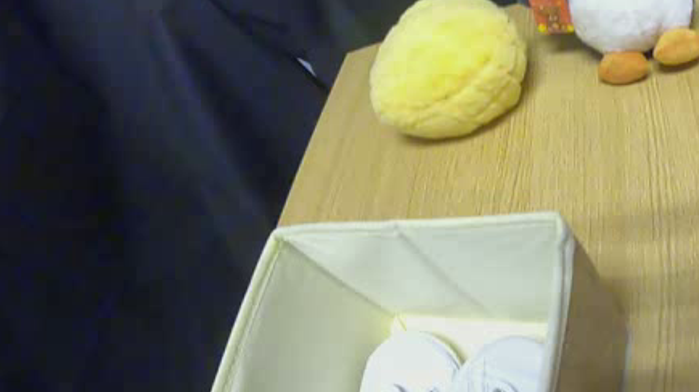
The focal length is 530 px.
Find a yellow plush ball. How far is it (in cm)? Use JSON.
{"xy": [452, 52], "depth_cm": 45.3}
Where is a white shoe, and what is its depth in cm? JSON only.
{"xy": [410, 368], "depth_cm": 35.7}
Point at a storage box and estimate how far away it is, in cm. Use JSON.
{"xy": [474, 280], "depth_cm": 32.0}
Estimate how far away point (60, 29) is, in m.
0.700
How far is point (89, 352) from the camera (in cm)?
75.0
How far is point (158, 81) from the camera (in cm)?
83.0
